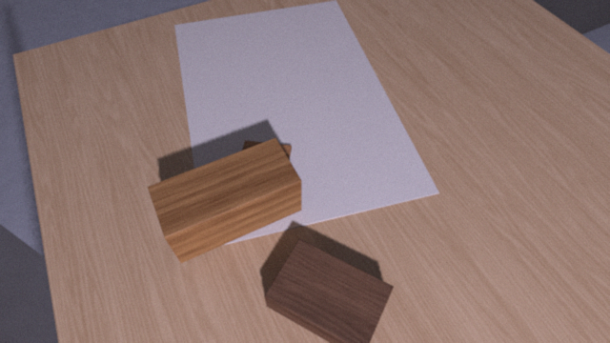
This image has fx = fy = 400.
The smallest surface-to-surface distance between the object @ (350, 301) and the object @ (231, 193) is 44 millimeters.
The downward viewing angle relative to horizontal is 55°.
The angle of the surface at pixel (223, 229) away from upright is 0°.
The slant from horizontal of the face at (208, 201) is 0°.
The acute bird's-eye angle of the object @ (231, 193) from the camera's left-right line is 27°.
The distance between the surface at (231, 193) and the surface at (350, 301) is 158 millimeters.
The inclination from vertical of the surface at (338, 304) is 90°.
